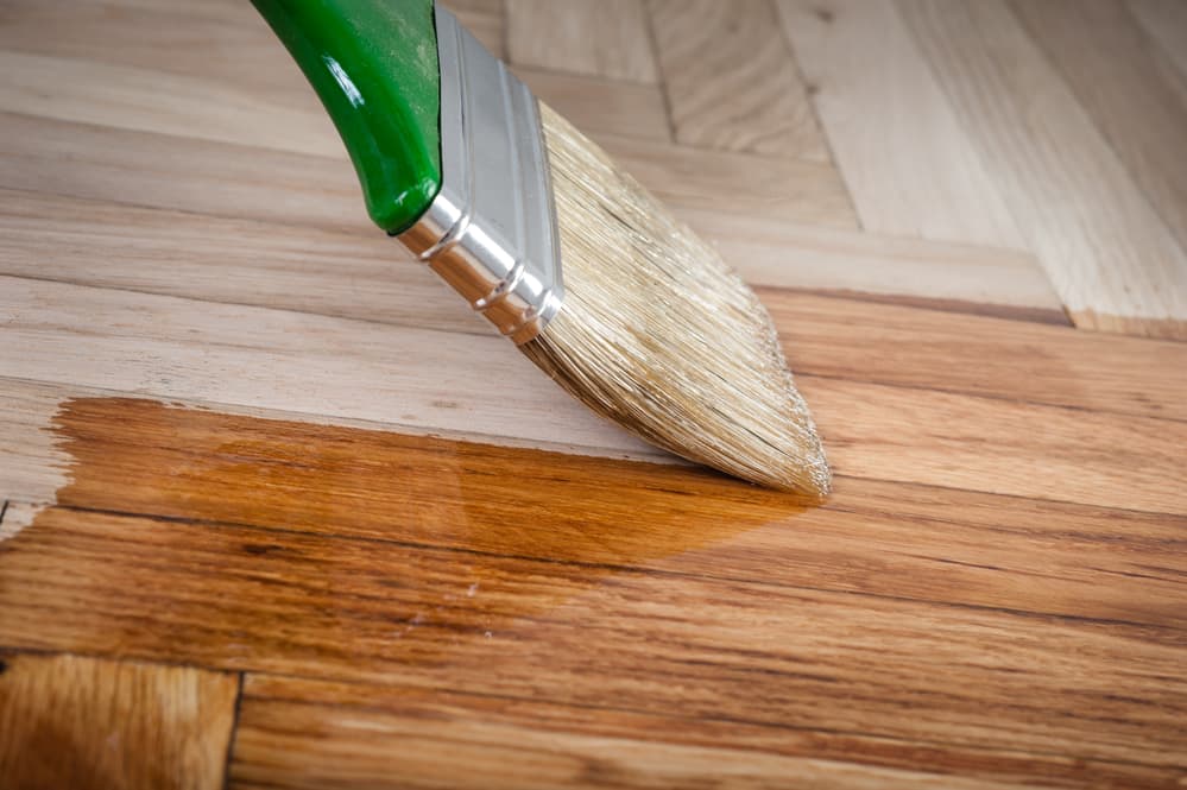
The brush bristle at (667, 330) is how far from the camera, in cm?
22.6 cm

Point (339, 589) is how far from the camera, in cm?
20.9 cm

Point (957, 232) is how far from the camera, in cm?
29.0 cm

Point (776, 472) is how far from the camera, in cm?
22.8 cm

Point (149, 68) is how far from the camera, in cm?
28.3 cm

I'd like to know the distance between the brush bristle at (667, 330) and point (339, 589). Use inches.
2.1 in

